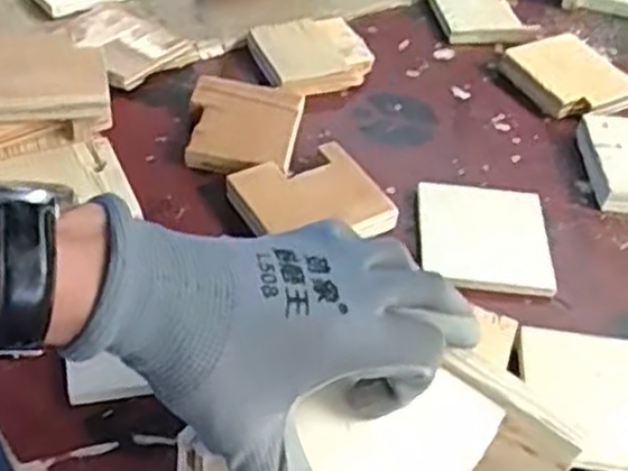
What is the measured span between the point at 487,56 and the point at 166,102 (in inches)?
11.39

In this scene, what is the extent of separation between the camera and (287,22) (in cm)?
71.4

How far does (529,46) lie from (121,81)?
0.35m

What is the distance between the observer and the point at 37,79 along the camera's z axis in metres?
0.55

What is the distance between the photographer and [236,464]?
33.1cm

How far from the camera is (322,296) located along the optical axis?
0.34 meters

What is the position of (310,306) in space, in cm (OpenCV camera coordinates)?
(-0.2, 2.9, 33.1)

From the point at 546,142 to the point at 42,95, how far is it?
0.39m

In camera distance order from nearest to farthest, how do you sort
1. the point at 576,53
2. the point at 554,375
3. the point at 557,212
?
the point at 554,375
the point at 557,212
the point at 576,53

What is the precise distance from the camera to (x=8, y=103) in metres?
0.54

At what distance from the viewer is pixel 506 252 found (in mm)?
563

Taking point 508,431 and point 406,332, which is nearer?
point 406,332

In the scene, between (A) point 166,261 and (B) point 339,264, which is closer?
(A) point 166,261

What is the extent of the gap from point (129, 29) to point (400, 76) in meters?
0.23

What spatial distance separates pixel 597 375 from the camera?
48.9 cm

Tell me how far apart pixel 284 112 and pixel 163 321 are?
35.0 centimetres

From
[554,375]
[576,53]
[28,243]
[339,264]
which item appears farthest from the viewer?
[576,53]

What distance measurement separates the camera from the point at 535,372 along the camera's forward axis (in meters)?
0.48

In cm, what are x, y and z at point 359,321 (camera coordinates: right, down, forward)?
(1.8, 3.5, 33.6)

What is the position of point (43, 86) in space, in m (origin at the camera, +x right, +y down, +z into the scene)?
(-0.180, -0.099, 0.547)

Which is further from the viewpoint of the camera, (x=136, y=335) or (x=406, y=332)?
(x=406, y=332)

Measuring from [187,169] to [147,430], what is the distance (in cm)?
21.0

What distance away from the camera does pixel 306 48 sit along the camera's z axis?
0.69 meters
